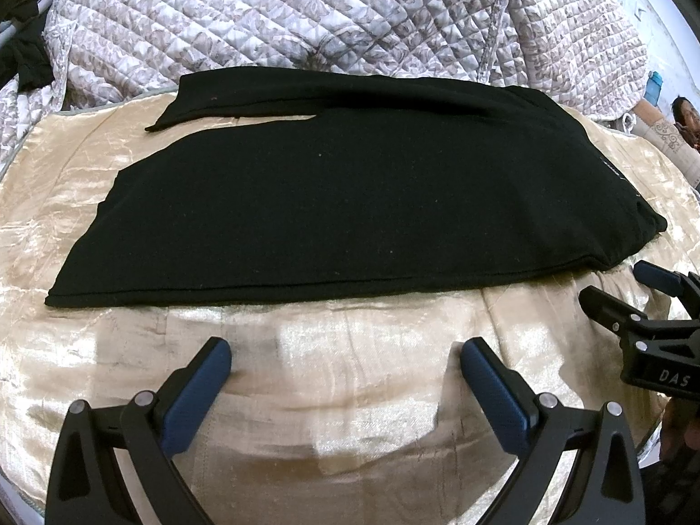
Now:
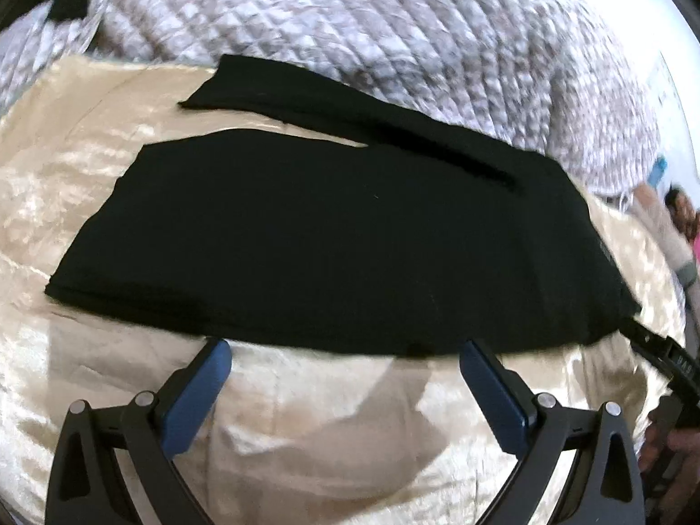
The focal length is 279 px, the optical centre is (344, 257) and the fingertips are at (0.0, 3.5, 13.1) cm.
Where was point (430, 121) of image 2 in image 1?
[392, 80]
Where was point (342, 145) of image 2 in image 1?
[291, 121]
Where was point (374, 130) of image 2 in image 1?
[327, 99]
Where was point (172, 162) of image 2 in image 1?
[142, 176]
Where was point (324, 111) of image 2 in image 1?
[276, 96]
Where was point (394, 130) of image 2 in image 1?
[348, 94]
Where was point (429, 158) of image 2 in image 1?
[385, 111]
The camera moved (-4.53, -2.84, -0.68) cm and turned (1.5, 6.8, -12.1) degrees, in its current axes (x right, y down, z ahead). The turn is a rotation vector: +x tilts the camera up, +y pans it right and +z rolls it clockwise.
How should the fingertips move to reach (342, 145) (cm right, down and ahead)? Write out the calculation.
Match in image 1: (291, 121)
Lens distortion: large, but it has little effect on this depth
Without the rotation = (291, 121) rotated by (-1.5, -6.8, 12.1) degrees = (287, 115)
Disparity in x = 287 - 342 = -55 px
Pixels from centre = 287 - 344 = -57 px
Depth = (focal length * move right - pixels from centre * move ahead) / disparity = (279 * (-4.53) - (-57) * (-0.68)) / (-55) = (-1263.87 - 38.76) / (-55) = -1302.63 / (-55) = 23.7 cm
Right of the camera ≈ -0.2 cm
Down from the camera ≈ -10.1 cm
Offset = (right, down, depth) - fingertips = (-0.2, -10.1, 23.7) - (0.0, 3.5, 13.1) = (-0.2, -13.6, 10.6) cm
Is that point where the fingertips would close? no
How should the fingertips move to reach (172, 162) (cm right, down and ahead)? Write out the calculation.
Match in image 1: (142, 176)
Lens distortion: too large to triangulate
Estimated depth ≈ 16.7 cm
Right of the camera ≈ -12.6 cm
Down from the camera ≈ -7.0 cm
Offset = (right, down, depth) - fingertips = (-12.6, -7.0, 16.7) - (0.0, 3.5, 13.1) = (-12.6, -10.5, 3.6) cm
Is that point where the fingertips would close? no
